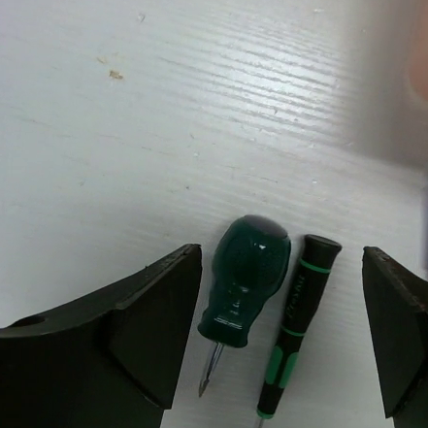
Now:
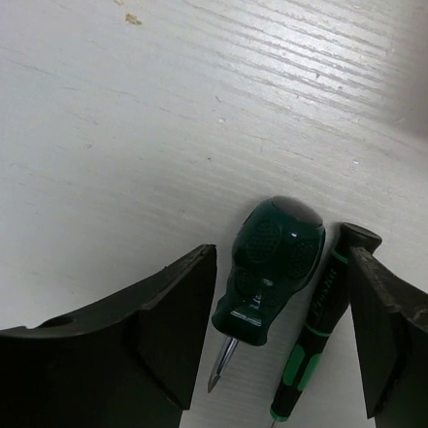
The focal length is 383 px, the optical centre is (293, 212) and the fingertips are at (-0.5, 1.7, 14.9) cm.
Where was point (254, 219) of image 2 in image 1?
[229, 236]
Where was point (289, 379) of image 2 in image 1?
[271, 379]
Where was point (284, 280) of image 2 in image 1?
[258, 287]
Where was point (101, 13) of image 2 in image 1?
[88, 71]
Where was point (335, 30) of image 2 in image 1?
[287, 73]
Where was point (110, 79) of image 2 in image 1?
[98, 125]
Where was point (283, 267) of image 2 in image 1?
[256, 275]
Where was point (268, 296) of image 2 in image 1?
[245, 301]
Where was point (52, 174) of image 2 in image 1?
[50, 210]
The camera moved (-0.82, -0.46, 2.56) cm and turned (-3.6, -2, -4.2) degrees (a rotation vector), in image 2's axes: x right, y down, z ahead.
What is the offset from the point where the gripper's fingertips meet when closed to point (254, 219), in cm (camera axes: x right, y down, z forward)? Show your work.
Same point in image 1: (229, 236)
Lens distortion: small
Without the rotation = (229, 236) rotated by (3.6, 2, 4.2) degrees = (242, 208)
Disparity in x = 242 - 254 = -12 px
Pixels from centre = 242 - 293 = -51 px
Depth = (focal length * move right - pixels from centre * move ahead) / disparity = (383 * (-0.82) - (-51) * 2.56) / (-12) = (-314.06 - (-130.56)) / (-12) = -183.5 / (-12) = 15.3 cm
Right of the camera = (x - centre x) * depth / focal length = (254 - 293) * 15.3 / 383 = -1.6 cm
Down from the camera = (y - centre y) * depth / focal length = (219 - 212) * 15.3 / 383 = 0.3 cm
Offset = (right, down, depth) - fingertips = (-1.6, 0.3, 15.3) - (-0.5, 1.7, 14.9) = (-1.1, -1.4, 0.4) cm
Between the fingers? maybe
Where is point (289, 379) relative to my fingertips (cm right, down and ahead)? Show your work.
Same point in image 1: (271, 379)
Lens distortion: small
Without the rotation = (271, 379) rotated by (3.6, 2, 4.2) degrees = (274, 349)
Disparity in y = 349 - 379 = -30 px
Pixels from centre = 349 - 212 = 137 px
Depth = (focal length * move down - pixels from centre * move ahead) / disparity = (383 * (-0.46) - 137 * 2.56) / (-30) = (-176.18 - 350.72) / (-30) = -526.9 / (-30) = 17.6 cm
Right of the camera = (x - centre x) * depth / focal length = (289 - 293) * 17.6 / 383 = -0.2 cm
Down from the camera = (y - centre y) * depth / focal length = (379 - 212) * 17.6 / 383 = 7.7 cm
Offset = (right, down, depth) - fingertips = (-0.2, 7.7, 17.6) - (-0.5, 1.7, 14.9) = (0.3, 6.0, 2.7) cm
Between the fingers? no
